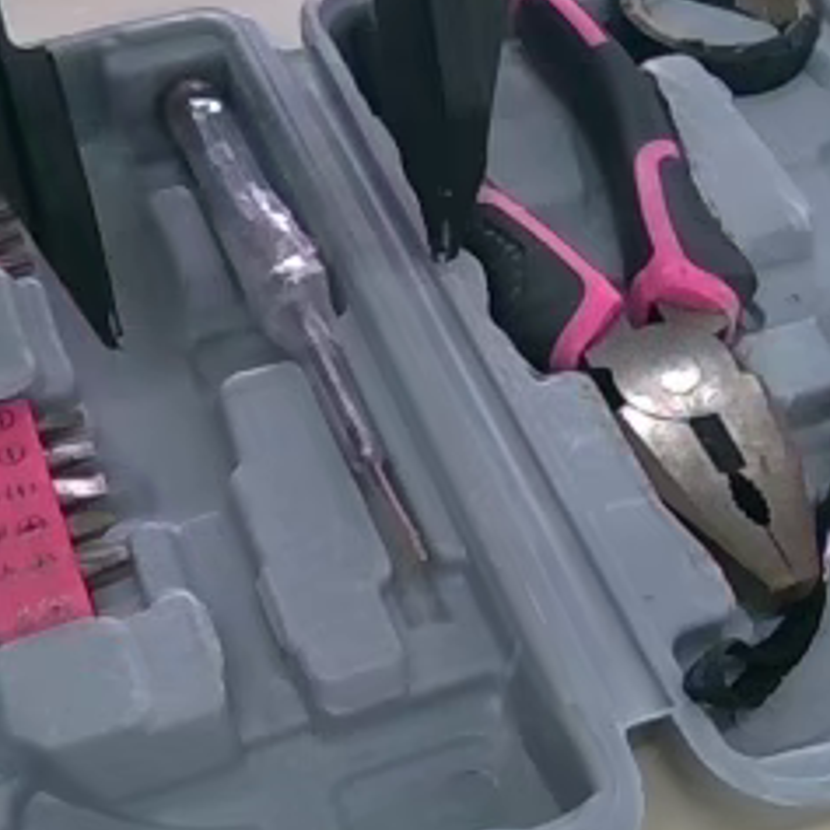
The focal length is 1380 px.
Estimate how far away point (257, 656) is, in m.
0.215
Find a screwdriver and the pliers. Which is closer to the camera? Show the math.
Screwdriver: pixel (267, 246), depth ≈ 25.4 cm
Pliers: pixel (698, 418), depth ≈ 23.1 cm
Compare the depths: 23.1 < 25.4
Closer: pliers
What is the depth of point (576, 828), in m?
0.188
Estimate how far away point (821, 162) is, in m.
0.276
